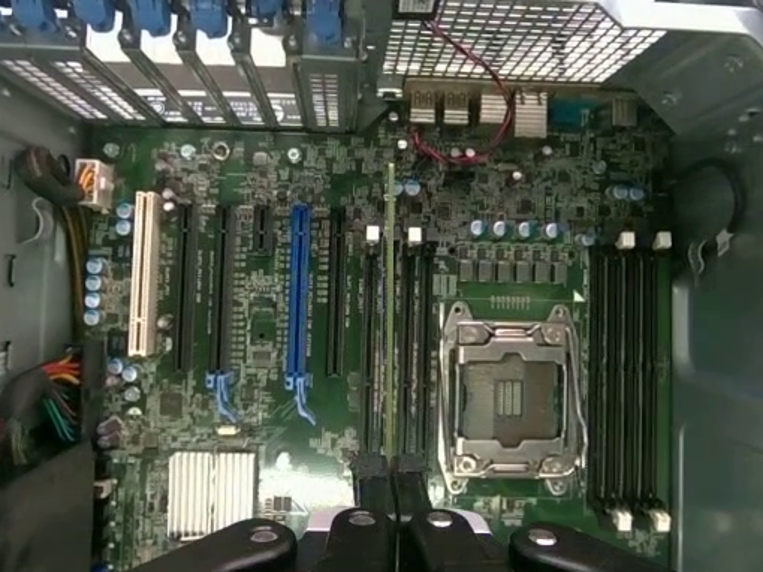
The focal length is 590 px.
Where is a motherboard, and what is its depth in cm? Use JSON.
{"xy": [308, 301], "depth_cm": 32.1}
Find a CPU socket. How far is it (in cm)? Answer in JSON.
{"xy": [512, 409], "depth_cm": 31.9}
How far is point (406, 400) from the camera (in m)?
0.318
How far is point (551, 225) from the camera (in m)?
0.319
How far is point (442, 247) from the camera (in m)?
0.325
